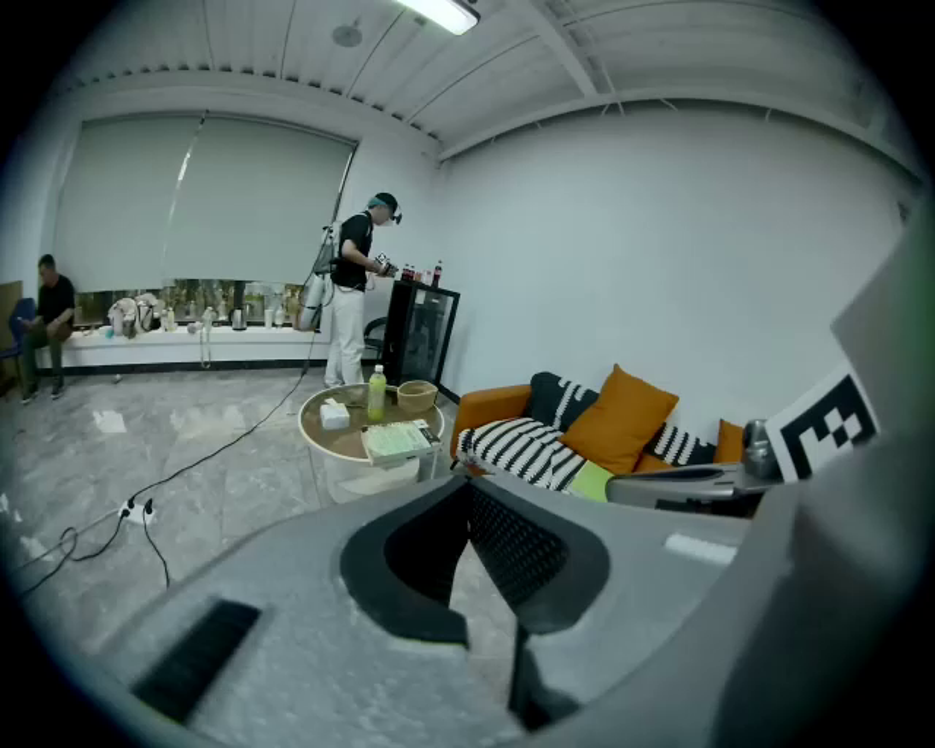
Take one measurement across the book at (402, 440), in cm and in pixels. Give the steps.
Physical span ≈ 23.9 cm
Endpoints: (364, 447), (434, 435)
Apparent span = √((434 − 364)² + (447 − 435)²) = 71 px
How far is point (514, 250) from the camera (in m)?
1.616
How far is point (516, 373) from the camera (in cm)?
164.3
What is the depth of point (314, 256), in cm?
192.8
